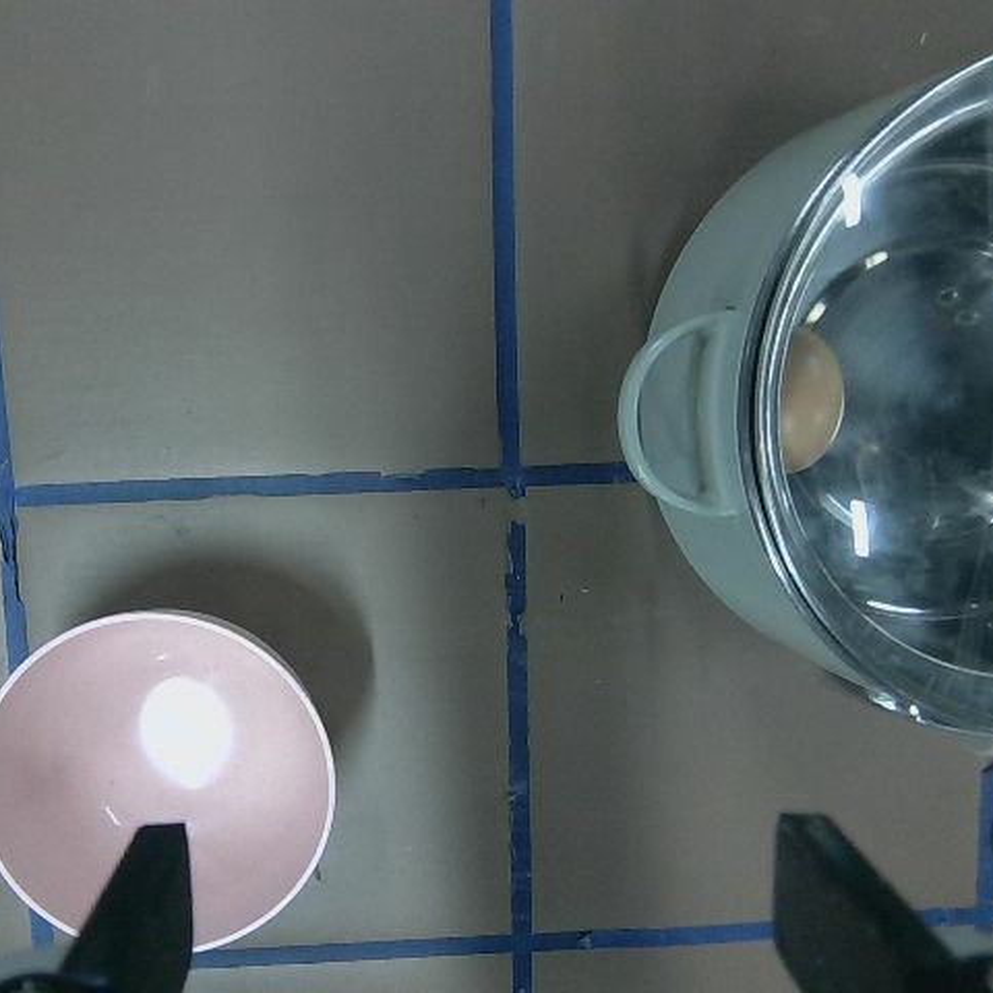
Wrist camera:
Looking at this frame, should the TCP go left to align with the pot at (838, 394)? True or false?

False

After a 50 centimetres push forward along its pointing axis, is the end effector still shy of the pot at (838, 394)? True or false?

False

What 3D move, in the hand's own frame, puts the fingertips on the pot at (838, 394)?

Right 16.2 centimetres, then up 7.4 centimetres, then forward 23.7 centimetres

